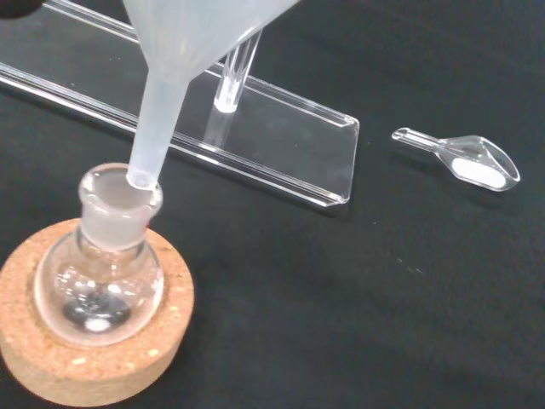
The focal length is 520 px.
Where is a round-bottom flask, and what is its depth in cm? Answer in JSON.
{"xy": [100, 281], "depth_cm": 19.5}
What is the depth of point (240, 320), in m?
0.26
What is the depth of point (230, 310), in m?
0.26
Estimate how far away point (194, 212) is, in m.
0.30
